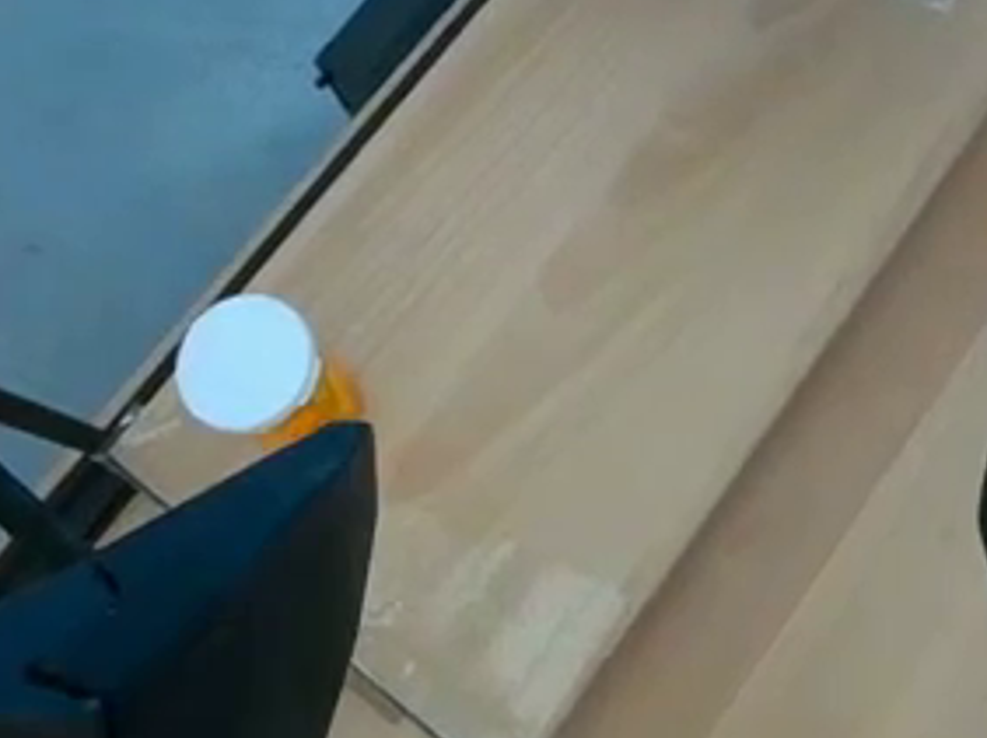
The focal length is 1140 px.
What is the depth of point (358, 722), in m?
0.432
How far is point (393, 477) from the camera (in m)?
0.416
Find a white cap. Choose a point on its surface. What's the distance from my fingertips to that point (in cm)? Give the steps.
Where the fingertips would meet: at (685, 491), depth ≈ 11.0 cm
White cap: at (250, 369), depth ≈ 36.6 cm
Ahead = object depth - fingertip depth = 36.6 - 11.0 = 25.6 cm
Right of the fingertips ≈ -11.7 cm
Down from the fingertips ≈ 0.5 cm
Distance = √(ahead² + right² + down²) = √(25.6² + (-11.7)² + 0.5²) = 28.2 cm
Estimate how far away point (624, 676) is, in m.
0.423
